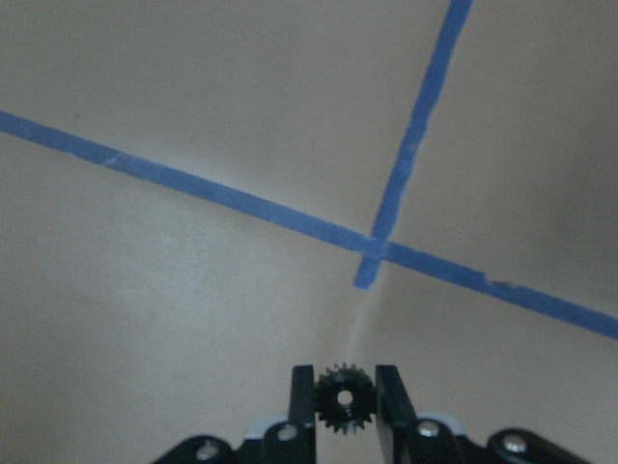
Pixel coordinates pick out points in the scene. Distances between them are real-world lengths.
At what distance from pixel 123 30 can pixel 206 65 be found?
0.046 metres

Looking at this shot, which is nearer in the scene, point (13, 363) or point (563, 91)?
point (563, 91)

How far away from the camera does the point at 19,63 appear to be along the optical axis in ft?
0.752

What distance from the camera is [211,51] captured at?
223 mm

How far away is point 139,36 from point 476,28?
6.52 inches

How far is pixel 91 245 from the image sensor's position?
0.232m

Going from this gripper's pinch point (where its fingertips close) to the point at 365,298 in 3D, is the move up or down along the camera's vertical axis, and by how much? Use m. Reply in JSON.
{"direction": "up", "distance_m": 0.025}

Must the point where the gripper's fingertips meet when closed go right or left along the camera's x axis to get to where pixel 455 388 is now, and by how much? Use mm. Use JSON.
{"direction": "right", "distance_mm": 60}

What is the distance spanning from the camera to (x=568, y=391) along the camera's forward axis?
22.1 cm

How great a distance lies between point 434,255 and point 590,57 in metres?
0.119

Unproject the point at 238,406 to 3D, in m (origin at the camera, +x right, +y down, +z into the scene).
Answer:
(-0.038, 0.090, 0.231)

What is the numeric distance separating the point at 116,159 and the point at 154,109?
0.032 metres

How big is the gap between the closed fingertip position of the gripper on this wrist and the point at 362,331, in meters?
0.067

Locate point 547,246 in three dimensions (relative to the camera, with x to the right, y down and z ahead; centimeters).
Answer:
(11.5, 0.7, 21.8)

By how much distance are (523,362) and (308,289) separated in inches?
4.42

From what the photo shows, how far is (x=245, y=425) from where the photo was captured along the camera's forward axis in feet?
0.759

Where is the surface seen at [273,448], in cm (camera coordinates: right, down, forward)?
(-0.9, 5.2, 10.7)

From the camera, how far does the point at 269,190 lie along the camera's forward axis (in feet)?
0.737

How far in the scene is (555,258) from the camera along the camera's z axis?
0.218 meters

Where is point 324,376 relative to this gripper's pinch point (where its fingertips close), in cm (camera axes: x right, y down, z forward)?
(-0.7, -0.3, 0.9)

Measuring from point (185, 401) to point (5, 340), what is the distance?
102mm

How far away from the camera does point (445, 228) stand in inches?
8.67

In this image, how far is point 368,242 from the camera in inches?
8.77
